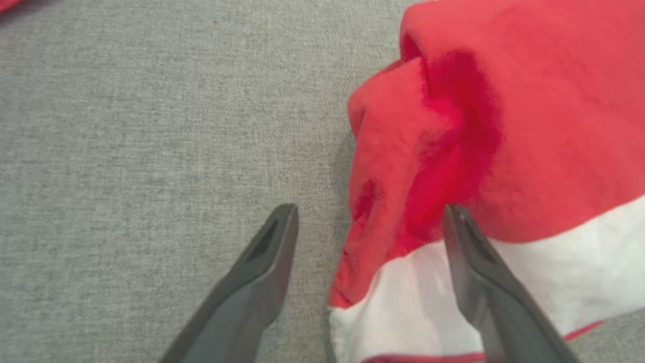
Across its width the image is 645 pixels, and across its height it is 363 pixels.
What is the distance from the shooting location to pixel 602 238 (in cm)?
9.1

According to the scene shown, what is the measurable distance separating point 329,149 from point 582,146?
0.088 m

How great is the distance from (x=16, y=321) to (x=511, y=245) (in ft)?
0.473

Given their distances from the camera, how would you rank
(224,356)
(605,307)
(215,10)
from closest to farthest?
(224,356)
(605,307)
(215,10)

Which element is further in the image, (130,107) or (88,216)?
(130,107)

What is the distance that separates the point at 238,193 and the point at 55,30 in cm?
10.9

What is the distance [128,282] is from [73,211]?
31 mm

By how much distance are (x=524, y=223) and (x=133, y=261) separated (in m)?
0.119

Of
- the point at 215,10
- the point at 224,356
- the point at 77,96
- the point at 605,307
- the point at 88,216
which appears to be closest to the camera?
the point at 224,356

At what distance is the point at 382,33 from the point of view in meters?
0.187

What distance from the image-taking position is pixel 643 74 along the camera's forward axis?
0.112 m

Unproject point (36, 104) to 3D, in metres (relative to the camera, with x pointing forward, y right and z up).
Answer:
(0.142, -0.105, 0.028)

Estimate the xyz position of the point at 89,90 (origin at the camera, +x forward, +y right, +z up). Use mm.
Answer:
(148, -89, 35)

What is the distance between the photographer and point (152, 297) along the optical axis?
0.380 feet

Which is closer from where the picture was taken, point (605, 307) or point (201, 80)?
point (605, 307)

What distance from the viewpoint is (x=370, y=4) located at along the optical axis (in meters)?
0.198

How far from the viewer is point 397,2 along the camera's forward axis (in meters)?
0.202

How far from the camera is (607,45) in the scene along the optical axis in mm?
110

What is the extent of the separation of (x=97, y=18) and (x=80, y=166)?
0.250 ft

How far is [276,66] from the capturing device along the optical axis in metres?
0.165

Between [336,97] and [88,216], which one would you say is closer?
[88,216]

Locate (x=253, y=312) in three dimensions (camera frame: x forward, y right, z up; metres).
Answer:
(0.075, -0.014, -0.027)

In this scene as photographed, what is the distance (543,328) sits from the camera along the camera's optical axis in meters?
0.063
